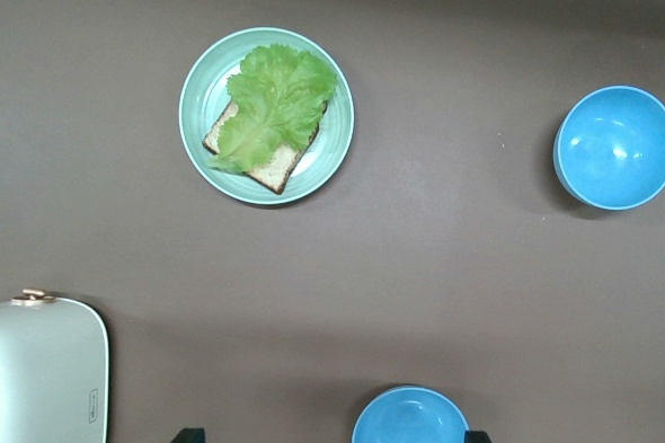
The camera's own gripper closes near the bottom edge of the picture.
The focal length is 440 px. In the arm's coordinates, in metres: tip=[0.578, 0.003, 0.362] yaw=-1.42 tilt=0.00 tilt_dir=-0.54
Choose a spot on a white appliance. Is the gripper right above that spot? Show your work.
White appliance: pixel (53, 338)
Where the gripper would land: (355, 300)
Gap right in the picture ≈ -0.302 m
Gap up in the picture ≈ -0.020 m
Picture right, in the arm's axes = (cos(yaw), sin(yaw)) = (cos(-1.42), sin(-1.42)) = (0.150, -0.989)
Picture up, in the arm's axes = (-sin(yaw), cos(yaw)) = (0.989, 0.150)
Move = gap right × picture right + gap up × picture up = -0.302 × (0.150, -0.989) + (-0.020) × (0.989, 0.150) = (-0.065, 0.296) m
New position = tip + move = (0.578, 0.003) + (-0.065, 0.296) = (0.513, 0.299) m
Length of the move = √((-0.065)² + 0.296²) = 0.303 m
Lined up (within 0.02 m)? 0.303 ≥ 0.02, so no
